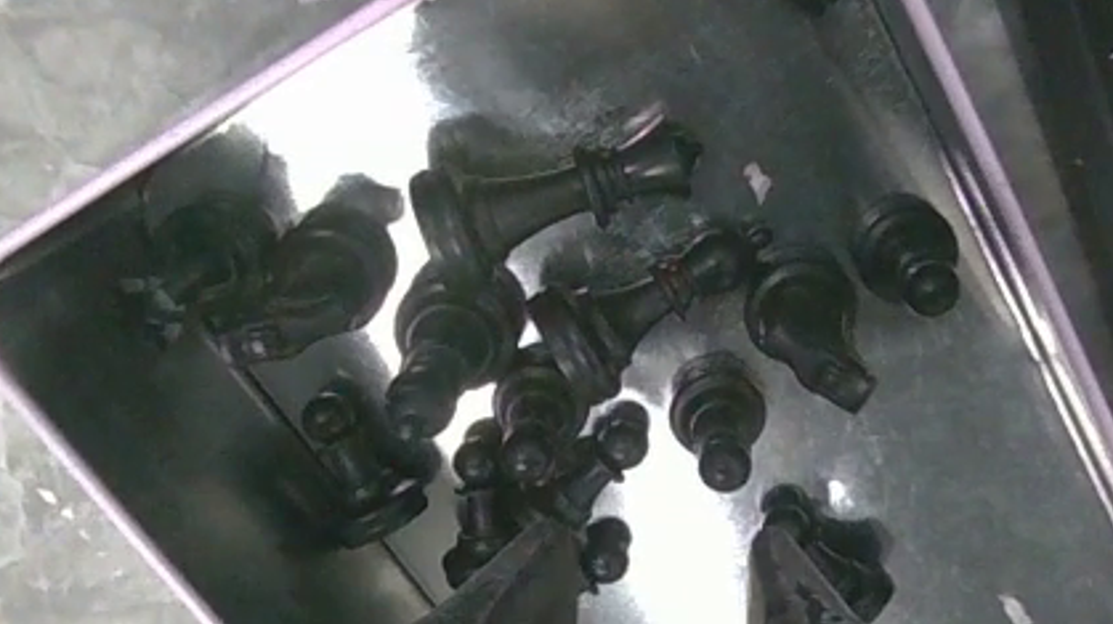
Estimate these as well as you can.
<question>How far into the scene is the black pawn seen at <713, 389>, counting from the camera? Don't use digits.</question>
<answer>nineteen centimetres</answer>
